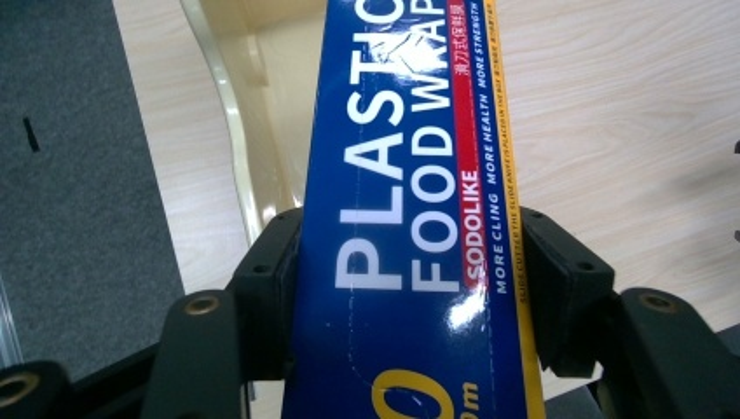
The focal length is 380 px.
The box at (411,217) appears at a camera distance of 0.090 metres.
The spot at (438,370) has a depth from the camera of 0.077 metres.
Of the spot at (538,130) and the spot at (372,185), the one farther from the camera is the spot at (538,130).
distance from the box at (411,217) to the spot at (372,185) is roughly 0.012 metres
